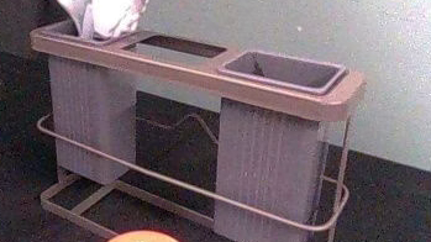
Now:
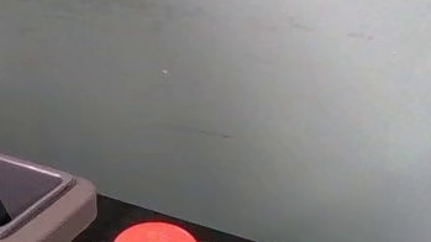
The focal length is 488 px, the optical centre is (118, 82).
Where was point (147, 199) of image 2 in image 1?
hidden
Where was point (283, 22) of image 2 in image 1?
out of view
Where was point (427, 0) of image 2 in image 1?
out of view
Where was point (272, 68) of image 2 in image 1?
[411, 26]
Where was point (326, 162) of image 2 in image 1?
out of view
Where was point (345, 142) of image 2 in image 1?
out of view
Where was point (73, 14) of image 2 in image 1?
out of view
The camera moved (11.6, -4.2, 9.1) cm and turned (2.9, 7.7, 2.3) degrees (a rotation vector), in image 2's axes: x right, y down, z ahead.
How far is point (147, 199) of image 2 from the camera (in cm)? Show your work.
Same point in image 1: hidden, so can't triangulate
Depth by eye ≈ 85.2 cm
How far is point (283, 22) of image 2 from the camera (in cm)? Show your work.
Same point in image 1: out of view, so can't triangulate
Depth by eye ≈ 64.5 cm
